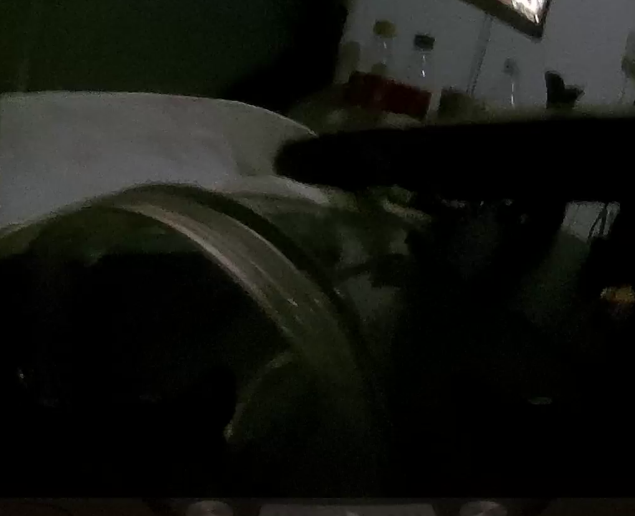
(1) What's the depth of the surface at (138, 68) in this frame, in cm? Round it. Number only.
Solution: 51
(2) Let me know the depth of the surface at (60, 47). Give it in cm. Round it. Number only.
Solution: 45
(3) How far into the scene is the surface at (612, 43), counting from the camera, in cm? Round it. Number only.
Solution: 84
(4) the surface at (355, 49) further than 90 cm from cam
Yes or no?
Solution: No.
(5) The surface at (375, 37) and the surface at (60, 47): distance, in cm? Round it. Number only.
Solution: 42
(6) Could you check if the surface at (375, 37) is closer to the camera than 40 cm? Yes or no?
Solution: No.
